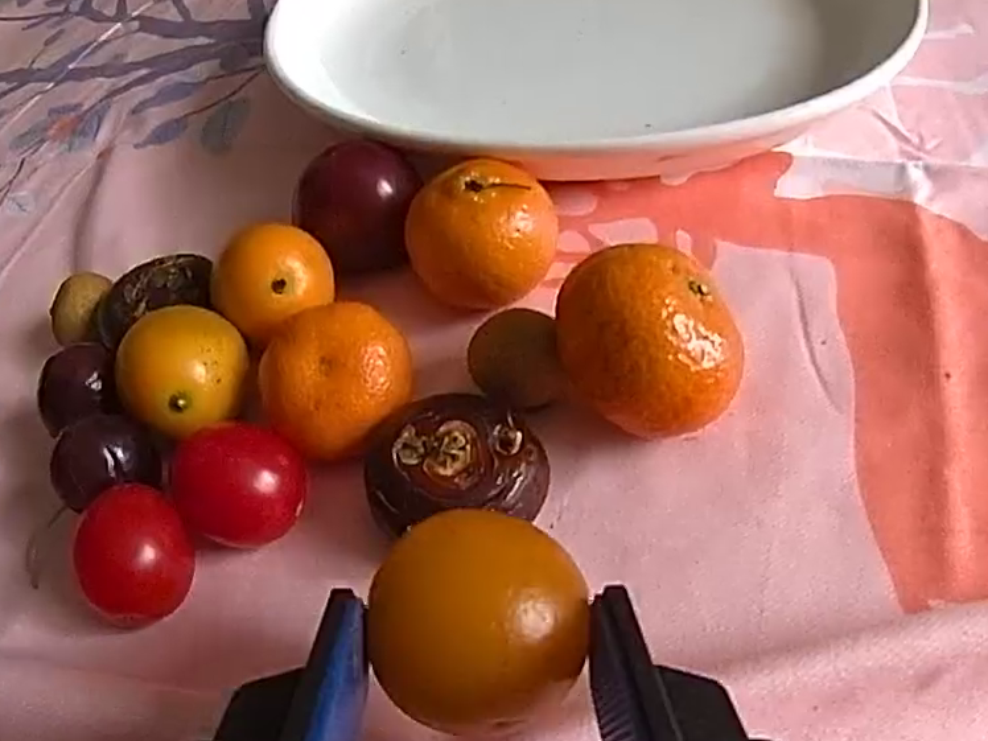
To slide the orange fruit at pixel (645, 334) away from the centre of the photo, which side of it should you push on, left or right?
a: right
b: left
b: left

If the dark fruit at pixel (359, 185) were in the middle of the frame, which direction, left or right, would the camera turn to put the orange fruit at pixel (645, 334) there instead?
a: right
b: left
a: right

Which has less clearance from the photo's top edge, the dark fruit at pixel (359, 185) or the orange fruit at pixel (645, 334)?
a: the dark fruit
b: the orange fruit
a: the dark fruit

